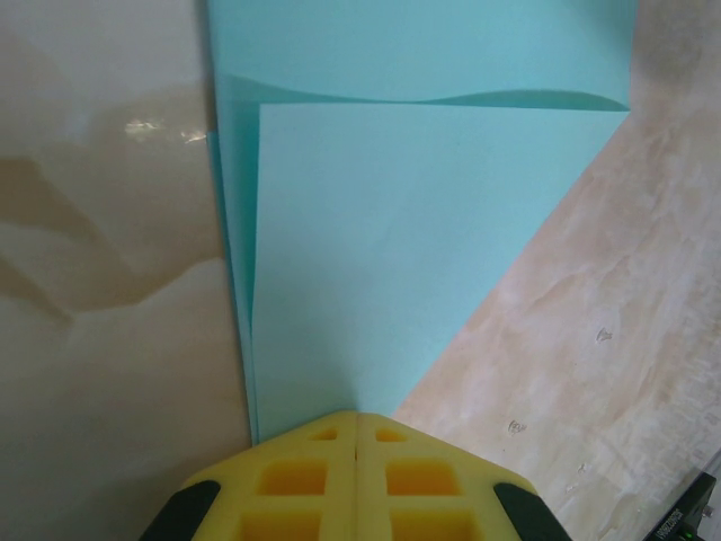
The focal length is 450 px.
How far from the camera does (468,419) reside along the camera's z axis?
123 mm

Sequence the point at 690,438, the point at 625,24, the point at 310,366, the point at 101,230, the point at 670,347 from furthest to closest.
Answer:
the point at 690,438 → the point at 670,347 → the point at 625,24 → the point at 310,366 → the point at 101,230

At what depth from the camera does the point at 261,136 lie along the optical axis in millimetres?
65

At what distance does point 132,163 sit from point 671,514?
450mm

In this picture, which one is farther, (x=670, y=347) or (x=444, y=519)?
(x=670, y=347)

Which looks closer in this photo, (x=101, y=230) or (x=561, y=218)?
(x=101, y=230)

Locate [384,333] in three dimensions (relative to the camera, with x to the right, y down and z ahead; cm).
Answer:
(0.7, 1.2, 9.3)

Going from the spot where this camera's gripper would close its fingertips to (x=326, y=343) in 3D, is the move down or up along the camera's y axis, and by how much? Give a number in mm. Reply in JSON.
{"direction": "up", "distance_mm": 21}

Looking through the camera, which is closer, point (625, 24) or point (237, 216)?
point (237, 216)

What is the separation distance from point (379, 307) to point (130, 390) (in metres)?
0.047

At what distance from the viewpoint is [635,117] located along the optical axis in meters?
0.130

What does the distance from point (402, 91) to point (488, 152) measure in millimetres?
28

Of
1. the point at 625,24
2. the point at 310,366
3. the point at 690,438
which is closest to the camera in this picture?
the point at 310,366

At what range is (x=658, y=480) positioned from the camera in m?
0.299

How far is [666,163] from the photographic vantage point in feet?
0.499

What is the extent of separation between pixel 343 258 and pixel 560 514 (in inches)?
7.24

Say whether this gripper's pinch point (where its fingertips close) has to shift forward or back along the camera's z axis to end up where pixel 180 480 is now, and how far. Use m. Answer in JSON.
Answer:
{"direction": "back", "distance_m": 0.020}

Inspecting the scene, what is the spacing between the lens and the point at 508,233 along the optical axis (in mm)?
109

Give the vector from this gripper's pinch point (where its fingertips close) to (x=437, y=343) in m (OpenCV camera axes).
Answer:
(0.019, -0.018, 0.011)

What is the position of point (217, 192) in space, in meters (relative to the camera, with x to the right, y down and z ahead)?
(-0.019, -0.012, 0.063)

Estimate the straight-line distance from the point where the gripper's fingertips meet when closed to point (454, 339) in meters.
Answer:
0.033

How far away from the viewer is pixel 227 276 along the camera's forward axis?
6.8 cm

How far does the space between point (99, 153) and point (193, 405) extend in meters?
0.040

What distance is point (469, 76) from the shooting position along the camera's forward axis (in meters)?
0.087

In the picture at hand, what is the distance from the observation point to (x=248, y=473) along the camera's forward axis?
0.066 metres

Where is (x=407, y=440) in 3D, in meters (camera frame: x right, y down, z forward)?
(0.009, 0.029, 0.078)
